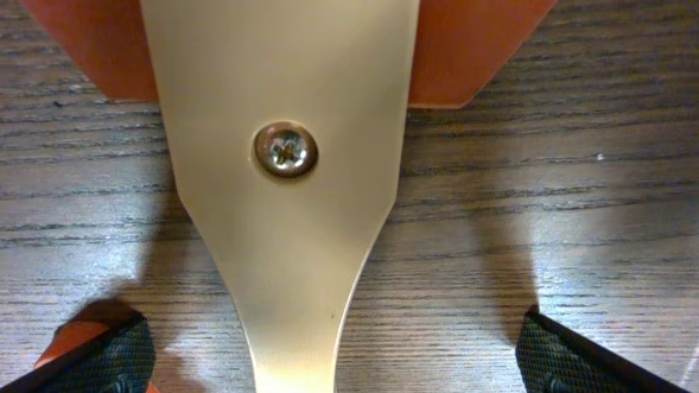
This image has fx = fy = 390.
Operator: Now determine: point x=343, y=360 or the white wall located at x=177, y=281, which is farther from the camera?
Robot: The camera can't see the white wall from here.
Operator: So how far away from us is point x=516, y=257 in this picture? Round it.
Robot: 8 cm
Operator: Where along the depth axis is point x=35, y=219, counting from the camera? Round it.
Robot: 8 cm
